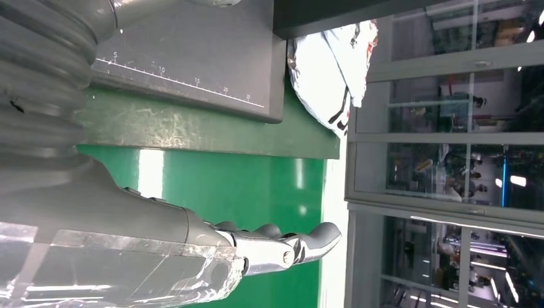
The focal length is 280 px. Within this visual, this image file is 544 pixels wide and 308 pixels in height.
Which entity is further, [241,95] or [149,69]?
[241,95]

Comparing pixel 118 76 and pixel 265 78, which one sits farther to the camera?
pixel 265 78

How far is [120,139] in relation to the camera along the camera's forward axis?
1.010ft

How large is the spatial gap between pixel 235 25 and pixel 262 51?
6.2 cm

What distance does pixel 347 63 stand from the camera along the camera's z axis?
0.578 metres

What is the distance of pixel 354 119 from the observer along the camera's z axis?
7.704ft

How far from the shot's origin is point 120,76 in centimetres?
27.1

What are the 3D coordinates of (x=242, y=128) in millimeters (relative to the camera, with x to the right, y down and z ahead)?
(-50, -49, 461)

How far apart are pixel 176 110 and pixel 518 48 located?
245.1 cm

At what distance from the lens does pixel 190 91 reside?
335 millimetres

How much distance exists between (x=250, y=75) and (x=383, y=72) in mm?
2332

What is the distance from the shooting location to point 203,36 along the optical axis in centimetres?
34.7

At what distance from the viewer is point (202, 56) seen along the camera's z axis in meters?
0.347

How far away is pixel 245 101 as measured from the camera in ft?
1.354

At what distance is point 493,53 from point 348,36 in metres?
2.072

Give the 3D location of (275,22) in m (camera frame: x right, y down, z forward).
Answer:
(0.005, -0.224, 0.456)

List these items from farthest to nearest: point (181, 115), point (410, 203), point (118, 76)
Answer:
1. point (410, 203)
2. point (181, 115)
3. point (118, 76)

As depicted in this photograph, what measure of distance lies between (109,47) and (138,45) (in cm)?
3.0

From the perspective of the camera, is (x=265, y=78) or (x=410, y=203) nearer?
(x=265, y=78)

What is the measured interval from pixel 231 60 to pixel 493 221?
223.9 centimetres

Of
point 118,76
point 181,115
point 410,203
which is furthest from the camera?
point 410,203

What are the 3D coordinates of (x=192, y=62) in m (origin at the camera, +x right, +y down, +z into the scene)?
(-0.097, -0.115, 0.335)

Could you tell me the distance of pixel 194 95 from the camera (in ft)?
1.120
